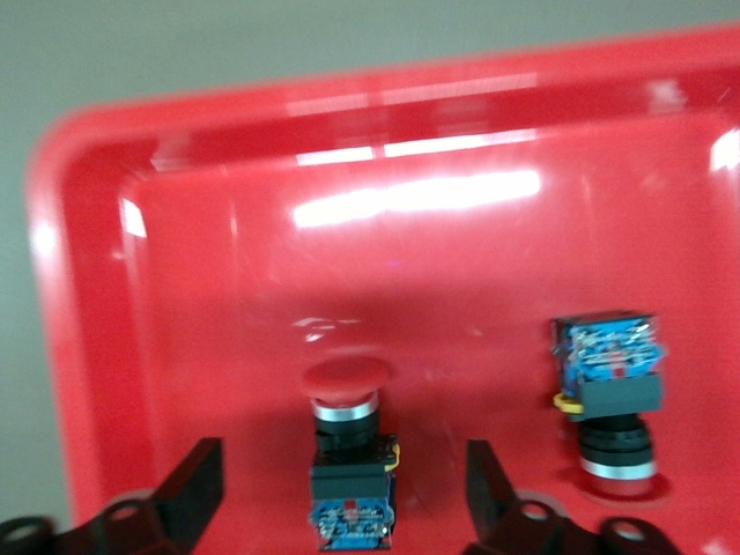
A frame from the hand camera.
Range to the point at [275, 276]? Approx. 8.4 inches.
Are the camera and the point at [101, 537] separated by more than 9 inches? No.
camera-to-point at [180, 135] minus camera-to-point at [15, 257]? Approx. -1.4 inches.
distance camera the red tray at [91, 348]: Approx. 7.8 inches.
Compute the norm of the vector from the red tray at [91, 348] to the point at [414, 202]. Approx. 6.3 inches.
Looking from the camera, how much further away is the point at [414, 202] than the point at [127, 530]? Approx. 4.2 inches.
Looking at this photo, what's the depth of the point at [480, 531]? Approx. 5.1 inches.
